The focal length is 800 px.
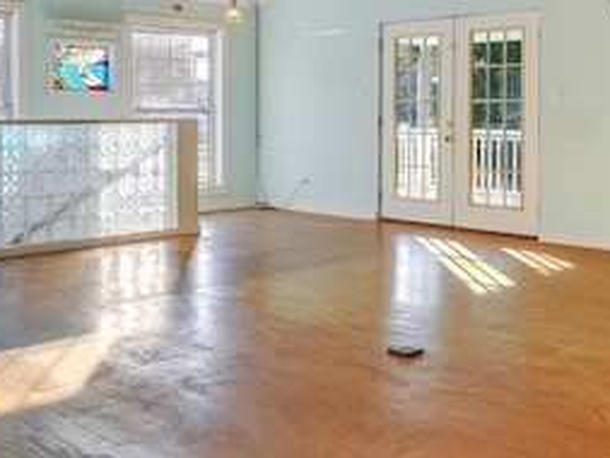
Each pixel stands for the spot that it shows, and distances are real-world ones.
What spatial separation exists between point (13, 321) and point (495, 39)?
521 centimetres

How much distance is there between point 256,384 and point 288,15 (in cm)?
701

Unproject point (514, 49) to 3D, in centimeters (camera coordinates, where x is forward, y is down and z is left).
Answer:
(766, -177, -206)

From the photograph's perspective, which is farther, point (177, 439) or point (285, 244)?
point (285, 244)

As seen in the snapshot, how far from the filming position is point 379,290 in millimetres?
5627

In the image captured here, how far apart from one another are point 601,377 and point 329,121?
20.4 feet

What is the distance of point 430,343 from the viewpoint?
4.32 metres

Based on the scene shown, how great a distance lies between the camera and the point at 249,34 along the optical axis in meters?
10.3

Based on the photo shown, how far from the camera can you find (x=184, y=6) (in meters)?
9.64

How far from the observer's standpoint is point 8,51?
8528 mm

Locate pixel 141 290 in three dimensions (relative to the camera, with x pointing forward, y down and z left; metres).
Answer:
(5.67, 0.40, 1.11)

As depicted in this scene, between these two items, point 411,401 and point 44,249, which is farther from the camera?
point 44,249

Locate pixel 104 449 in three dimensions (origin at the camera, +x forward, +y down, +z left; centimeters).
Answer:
(309, 78, 72)

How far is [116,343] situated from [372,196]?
5189 mm

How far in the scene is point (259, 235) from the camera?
8.17 m

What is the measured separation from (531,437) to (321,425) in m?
0.80

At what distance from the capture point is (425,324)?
4722mm

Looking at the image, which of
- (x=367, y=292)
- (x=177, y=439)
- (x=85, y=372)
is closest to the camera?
(x=177, y=439)

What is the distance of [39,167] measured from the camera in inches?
273

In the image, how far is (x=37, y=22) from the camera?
8.53 metres

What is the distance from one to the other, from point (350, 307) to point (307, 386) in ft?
4.85

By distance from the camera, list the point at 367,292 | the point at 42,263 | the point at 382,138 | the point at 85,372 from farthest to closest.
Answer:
the point at 382,138
the point at 42,263
the point at 367,292
the point at 85,372

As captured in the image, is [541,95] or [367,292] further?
[541,95]
